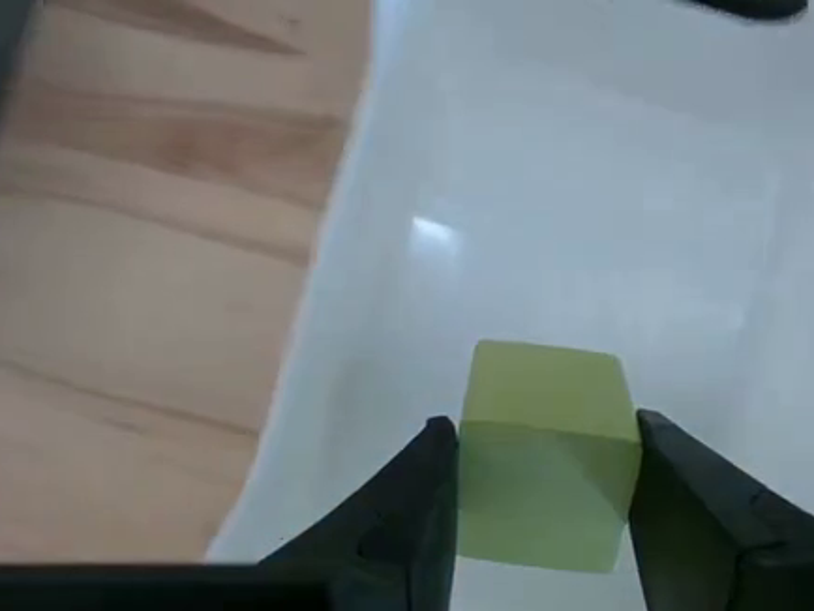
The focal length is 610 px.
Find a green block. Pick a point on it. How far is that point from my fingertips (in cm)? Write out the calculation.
Where the fingertips would meet: at (530, 446), depth: about 10.9 cm
Green block: at (548, 430), depth: about 9.2 cm
Forward = object depth - fingertip depth = 9.2 - 10.9 = -1.7 cm
Right of the fingertips: about 0.1 cm
Down from the fingertips: about -0.5 cm
Straight-line distance = sqrt(forward^2 + right^2 + down^2) = sqrt((-1.7)^2 + 0.1^2 + (-0.5)^2) = 1.8 cm
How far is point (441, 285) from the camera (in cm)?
20.5
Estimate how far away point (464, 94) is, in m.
0.204
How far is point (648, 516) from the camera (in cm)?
8.0
